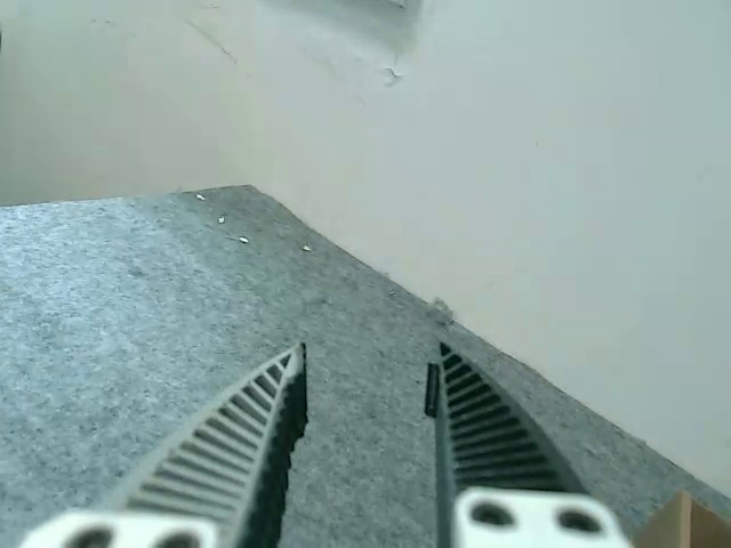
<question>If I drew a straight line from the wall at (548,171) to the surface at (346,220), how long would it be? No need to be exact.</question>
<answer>About 10 inches</answer>
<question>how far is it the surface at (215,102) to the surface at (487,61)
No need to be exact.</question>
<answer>About 15 inches</answer>
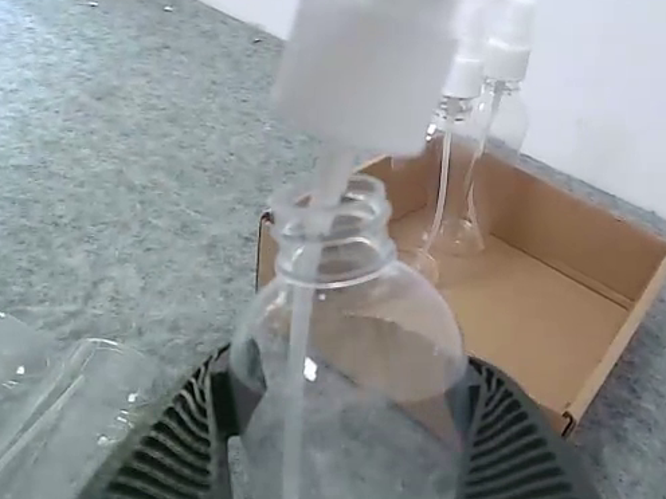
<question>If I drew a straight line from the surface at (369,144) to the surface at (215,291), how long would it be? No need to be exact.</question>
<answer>About 9 inches</answer>
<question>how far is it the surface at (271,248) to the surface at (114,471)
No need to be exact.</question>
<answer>About 8 inches</answer>
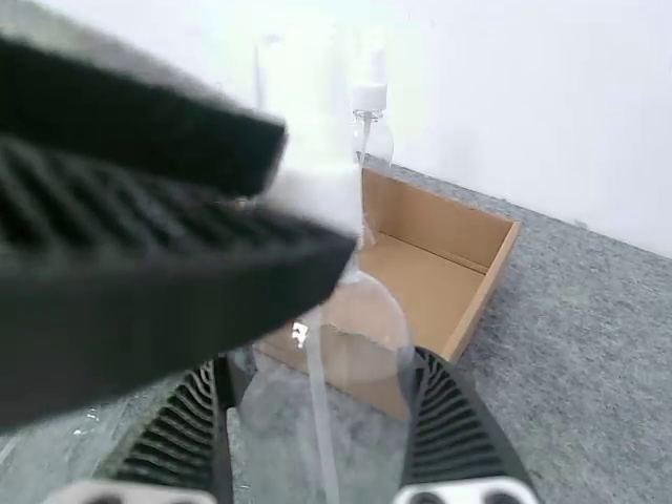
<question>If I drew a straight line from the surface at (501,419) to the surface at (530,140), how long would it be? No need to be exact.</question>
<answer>About 11 inches</answer>
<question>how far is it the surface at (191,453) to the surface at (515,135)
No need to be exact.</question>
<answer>About 17 inches</answer>
